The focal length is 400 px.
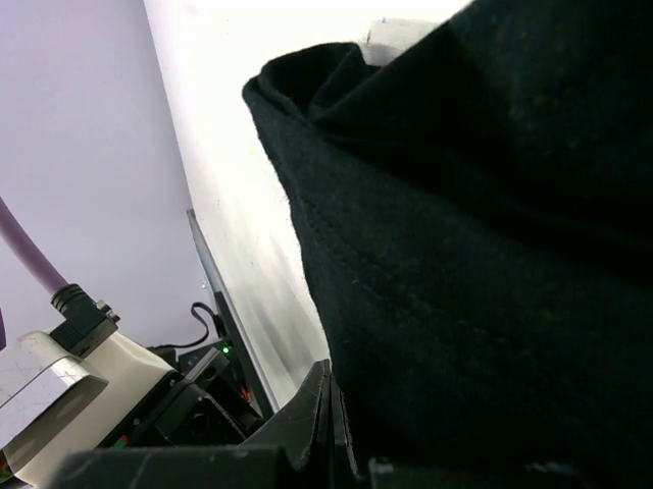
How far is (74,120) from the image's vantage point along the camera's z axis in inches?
20.75

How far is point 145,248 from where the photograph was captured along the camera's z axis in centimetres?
69.6

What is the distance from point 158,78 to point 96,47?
77mm

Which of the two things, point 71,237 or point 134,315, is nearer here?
point 71,237

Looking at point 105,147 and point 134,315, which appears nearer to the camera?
point 105,147

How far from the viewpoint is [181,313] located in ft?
2.756

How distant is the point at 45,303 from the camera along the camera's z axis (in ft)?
2.128

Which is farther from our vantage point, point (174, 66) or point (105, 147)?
point (105, 147)

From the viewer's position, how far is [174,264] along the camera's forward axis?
29.42 inches

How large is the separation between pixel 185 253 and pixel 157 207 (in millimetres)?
113

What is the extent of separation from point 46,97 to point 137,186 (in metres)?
0.165

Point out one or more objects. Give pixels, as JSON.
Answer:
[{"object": "cloth", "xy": [491, 234]}]

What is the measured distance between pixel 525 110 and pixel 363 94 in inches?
1.26

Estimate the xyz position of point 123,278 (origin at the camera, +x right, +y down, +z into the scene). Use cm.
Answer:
(-38.1, 5.0, 72.1)

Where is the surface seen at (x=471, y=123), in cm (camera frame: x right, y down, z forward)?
(2.3, -2.1, 6.6)

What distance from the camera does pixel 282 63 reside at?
0.098m

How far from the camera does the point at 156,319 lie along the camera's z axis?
2.690 feet

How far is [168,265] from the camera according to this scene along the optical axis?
2.432 feet
